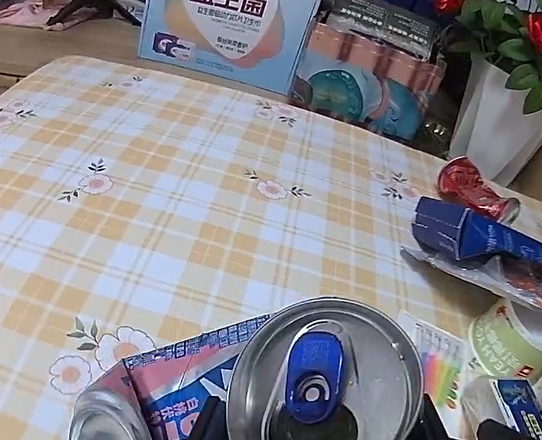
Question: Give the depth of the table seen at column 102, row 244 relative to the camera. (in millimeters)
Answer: ~326 mm

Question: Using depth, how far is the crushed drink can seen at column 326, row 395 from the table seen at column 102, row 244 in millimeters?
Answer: ~266 mm

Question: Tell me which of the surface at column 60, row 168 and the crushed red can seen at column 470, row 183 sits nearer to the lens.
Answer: the surface at column 60, row 168

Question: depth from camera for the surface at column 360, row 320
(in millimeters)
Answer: ~117 mm

